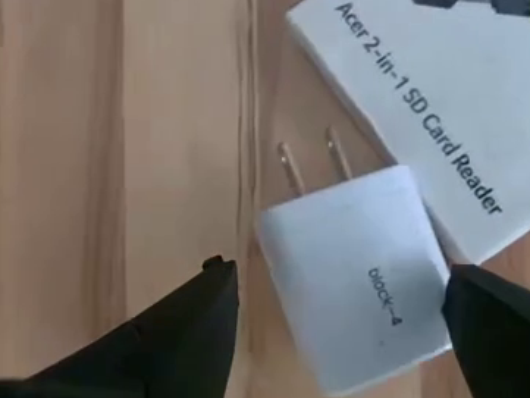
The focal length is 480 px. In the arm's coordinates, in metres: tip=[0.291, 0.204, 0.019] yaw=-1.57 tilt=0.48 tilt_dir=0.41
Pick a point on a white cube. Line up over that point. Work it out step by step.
White cube: pixel (354, 279)
Spot straight below the gripper: (347, 276)
Gap right in the image ≈ 0.002 m
Gap up in the image ≈ 0.000 m
Image right, in the arm's axes = (cos(yaw), sin(yaw)) = (cos(-1.57), sin(-1.57)) = (0.001, -1.000)
Image up, in the arm's axes = (-sin(yaw), cos(yaw)) = (1.000, 0.001)
Move = gap right × image right + gap up × image up = 0.002 × (0.001, -1.000) + 0.000 × (1.000, 0.001) = (0.000, -0.002) m
Goal = tip + move = (0.291, 0.204) + (0.000, -0.002) = (0.291, 0.202) m
Distance to move = √(0.000² + (-0.002)²) = 0.002 m
Lined up already (within 0.02 m)? 0.002 < 0.02, so yes
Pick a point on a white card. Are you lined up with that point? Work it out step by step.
White card: pixel (529, 91)
Spot straight below the gripper: (347, 276)
Gap right in the image ≈ 0.044 m
Gap up in the image ≈ 0.045 m
Image right, in the arm's axes = (cos(yaw), sin(yaw)) = (cos(-1.57), sin(-1.57)) = (0.001, -1.000)
Image up, in the arm's axes = (-sin(yaw), cos(yaw)) = (1.000, 0.001)
Move = gap right × image right + gap up × image up = 0.044 × (0.001, -1.000) + 0.045 × (1.000, 0.001) = (0.045, -0.044) m
Goal = tip + move = (0.291, 0.204) + (0.045, -0.044) = (0.336, 0.160) m
Distance to move = √(0.045² + (-0.044)²) = 0.063 m
Lined up (within 0.02 m)? 0.063 ≥ 0.02, so no
